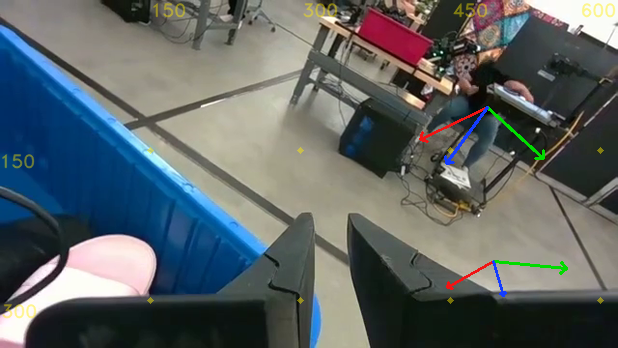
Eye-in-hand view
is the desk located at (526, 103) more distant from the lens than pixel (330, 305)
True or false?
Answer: true
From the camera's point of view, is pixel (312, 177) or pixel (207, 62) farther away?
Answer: Of pixel (207, 62) and pixel (312, 177), the one farther from the camera is pixel (207, 62).
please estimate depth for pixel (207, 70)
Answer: The depth of pixel (207, 70) is 3.05 meters.
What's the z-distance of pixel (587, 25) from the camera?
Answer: The distance from the camera to pixel (587, 25) is 3.80 meters.
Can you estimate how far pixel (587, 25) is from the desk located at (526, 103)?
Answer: Going straight from the desk located at (526, 103) to pixel (587, 25) covers 2.43 meters.
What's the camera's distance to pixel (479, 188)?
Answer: Pixel (479, 188) has a depth from the camera of 3.08 meters.
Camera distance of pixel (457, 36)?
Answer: The depth of pixel (457, 36) is 2.89 meters.
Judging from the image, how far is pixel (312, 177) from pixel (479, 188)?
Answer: In the real scene, pixel (312, 177) and pixel (479, 188) are separated by 1.80 meters, point to point.
